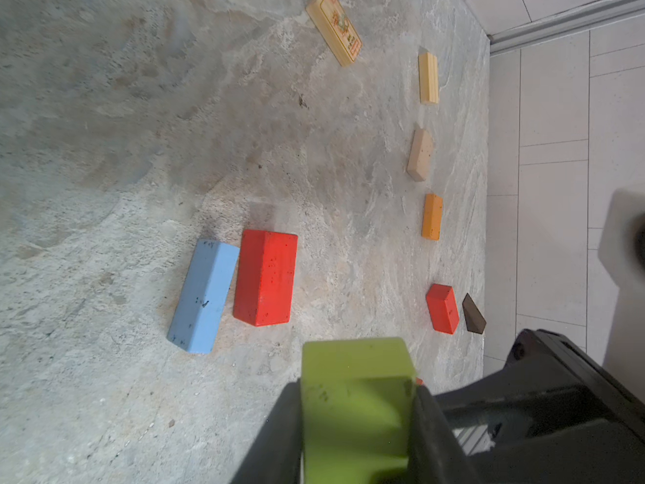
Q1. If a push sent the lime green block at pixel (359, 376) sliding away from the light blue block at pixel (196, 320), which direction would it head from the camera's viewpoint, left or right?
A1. right

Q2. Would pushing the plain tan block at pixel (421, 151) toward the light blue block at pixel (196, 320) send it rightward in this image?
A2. no

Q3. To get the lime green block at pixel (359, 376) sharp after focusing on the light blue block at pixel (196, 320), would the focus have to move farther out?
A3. no

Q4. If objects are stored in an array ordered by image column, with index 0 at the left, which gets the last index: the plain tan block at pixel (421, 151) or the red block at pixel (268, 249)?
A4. the plain tan block

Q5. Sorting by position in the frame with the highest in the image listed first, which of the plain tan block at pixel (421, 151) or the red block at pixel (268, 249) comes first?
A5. the plain tan block

